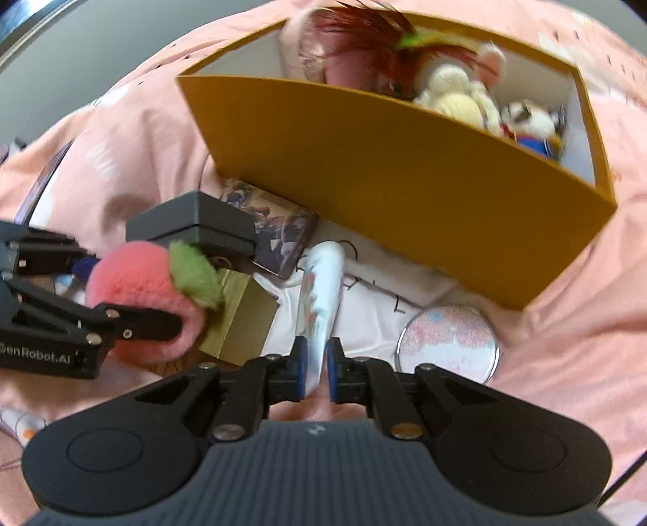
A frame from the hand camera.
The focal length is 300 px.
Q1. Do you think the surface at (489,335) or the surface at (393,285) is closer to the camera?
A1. the surface at (489,335)

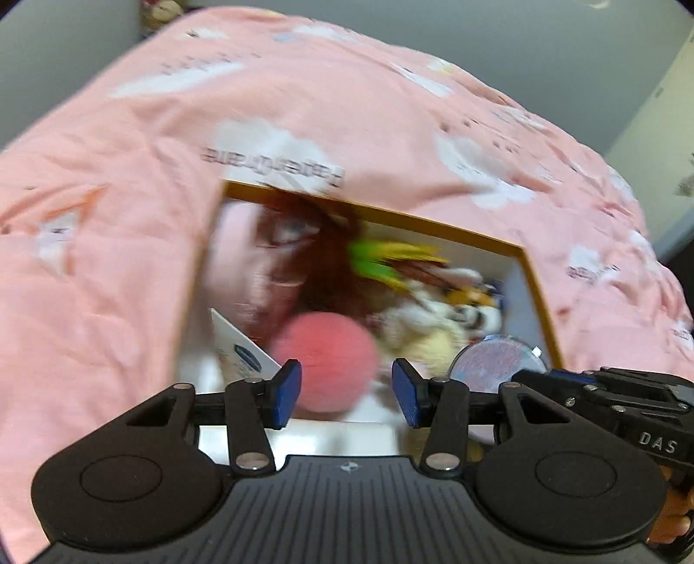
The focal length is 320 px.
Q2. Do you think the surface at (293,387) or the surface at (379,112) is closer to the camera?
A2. the surface at (293,387)

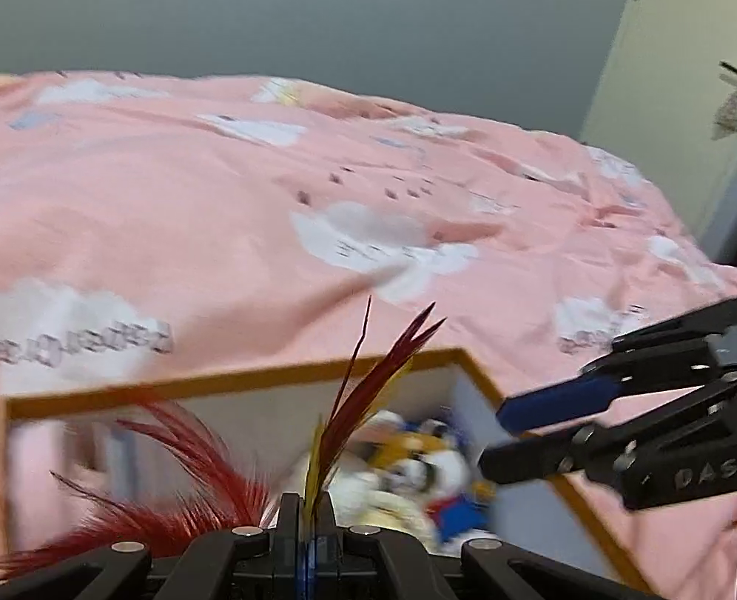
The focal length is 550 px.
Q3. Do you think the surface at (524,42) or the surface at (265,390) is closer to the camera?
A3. the surface at (265,390)

